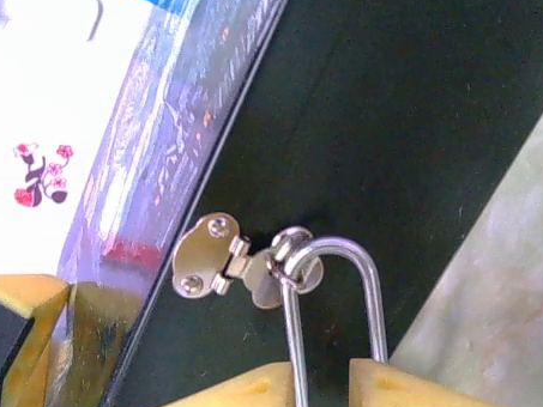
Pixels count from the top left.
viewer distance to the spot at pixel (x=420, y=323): 14.7 centimeters
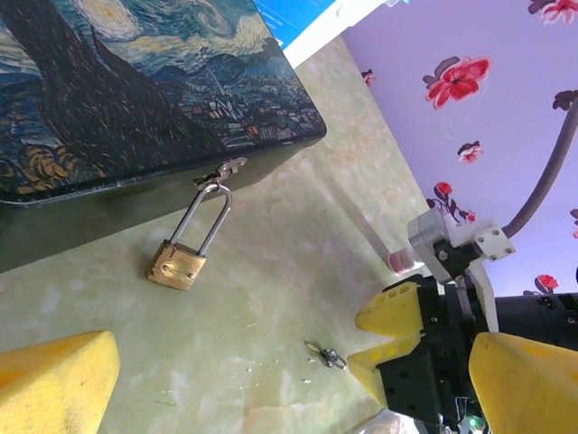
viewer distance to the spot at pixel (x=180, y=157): 17.1 centimeters
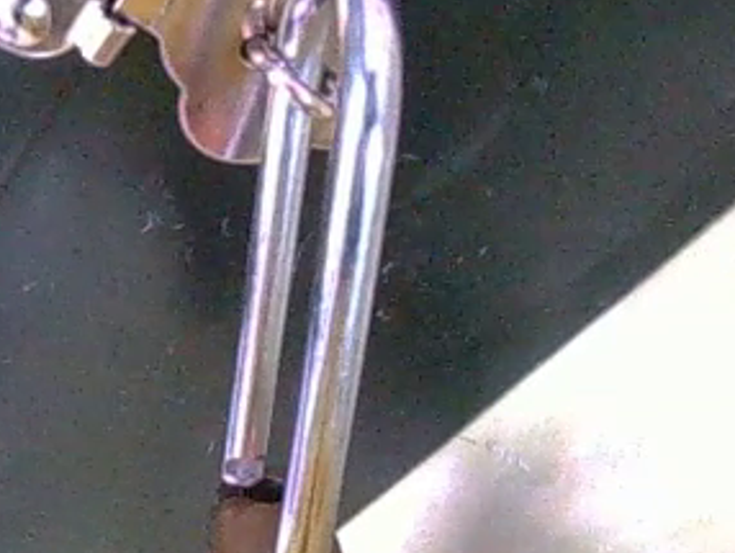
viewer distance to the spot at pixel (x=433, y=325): 12.3 centimeters
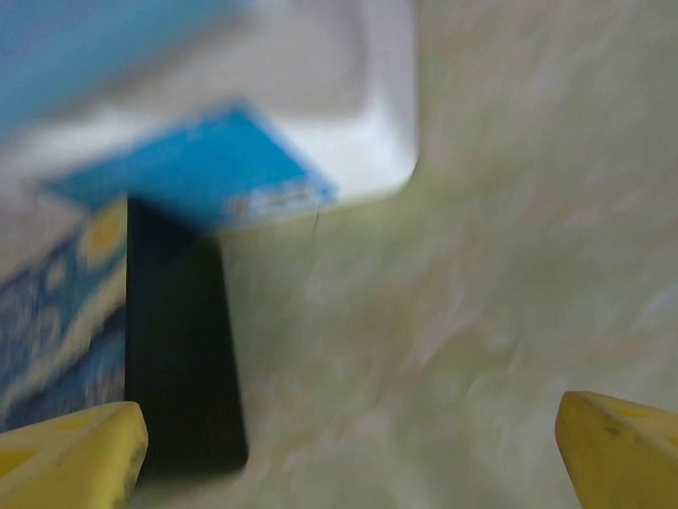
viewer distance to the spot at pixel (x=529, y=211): 22.6 centimeters
